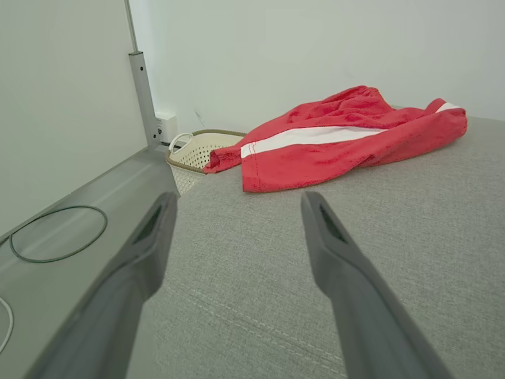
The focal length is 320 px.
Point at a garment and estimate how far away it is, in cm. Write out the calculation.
Position in the image: (342, 132)
Edges: (205, 171), (450, 103)
Apparent span = sqrt((450 - 205)^2 + (171 - 103)^2) = 254 px
Physical span: about 32.5 cm
Depth = focal length * physical span / apparent span = 320 * 32.5 / 254 = 40.9 cm
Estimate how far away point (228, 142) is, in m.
0.927
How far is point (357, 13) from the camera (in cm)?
64.8
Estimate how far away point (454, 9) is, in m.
0.562
